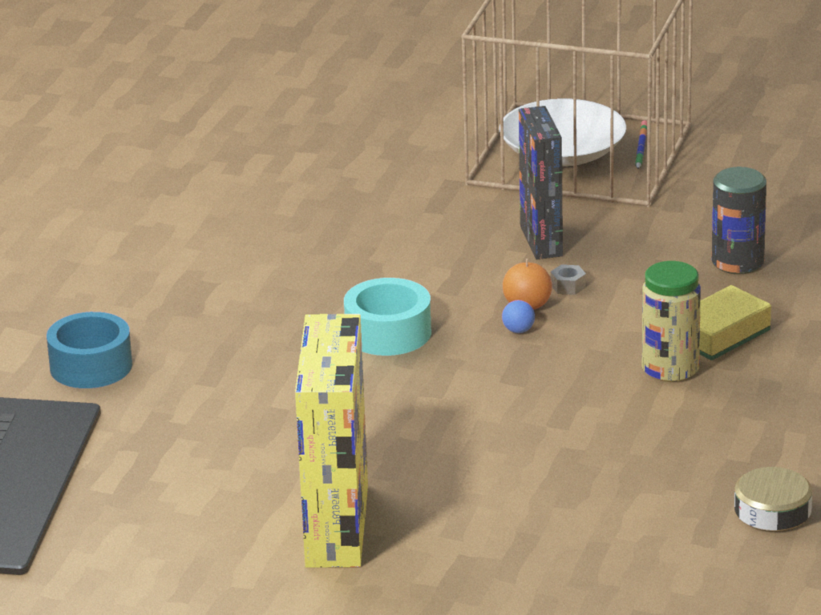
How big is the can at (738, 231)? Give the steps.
Real size ≈ 13.5 cm
Edge pixels: (737, 274), (740, 167)
Size in pixels = √((740 − 737)² + (274 − 167)²) = 107 px
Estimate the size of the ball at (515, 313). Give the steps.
Real size ≈ 3.9 cm
Edge pixels: (507, 305), (529, 328)
Size in pixels = √((529 − 507)² + (328 − 305)²) = 32 px
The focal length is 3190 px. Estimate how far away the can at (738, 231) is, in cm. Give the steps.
Depth = focal length × real size ÷ size in pixels = 3190 × 13.5 ÷ 107 = 402.5 cm
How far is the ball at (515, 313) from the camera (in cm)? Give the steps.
Depth = focal length × real size ÷ size in pixels = 3190 × 3.9 ÷ 32 = 388.8 cm
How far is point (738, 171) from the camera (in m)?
3.976
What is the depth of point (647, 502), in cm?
356.5
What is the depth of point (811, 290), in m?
3.960
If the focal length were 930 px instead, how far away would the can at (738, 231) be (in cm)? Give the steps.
Depth = focal length × real size ÷ size in pixels = 930 × 13.5 ÷ 107 = 117.3 cm
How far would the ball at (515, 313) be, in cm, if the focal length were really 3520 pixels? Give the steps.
Depth = focal length × real size ÷ size in pixels = 3520 × 3.9 ÷ 32 = 429.0 cm
